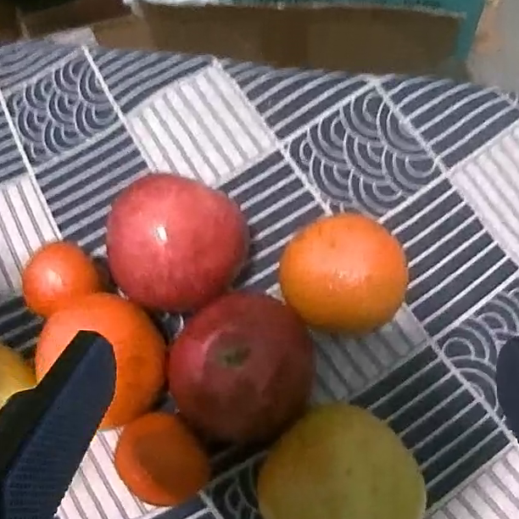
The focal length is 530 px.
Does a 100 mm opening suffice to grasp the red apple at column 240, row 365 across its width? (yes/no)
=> yes
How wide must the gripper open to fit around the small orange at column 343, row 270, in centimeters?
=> That'd be about 6 cm.
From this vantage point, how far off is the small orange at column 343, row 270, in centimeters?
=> 24 cm, roughly.
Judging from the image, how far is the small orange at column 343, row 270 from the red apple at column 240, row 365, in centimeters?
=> I get 7 cm.
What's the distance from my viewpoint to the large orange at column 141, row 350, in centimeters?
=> It's about 22 cm away.
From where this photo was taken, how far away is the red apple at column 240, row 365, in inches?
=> Somewhere near 8 in.
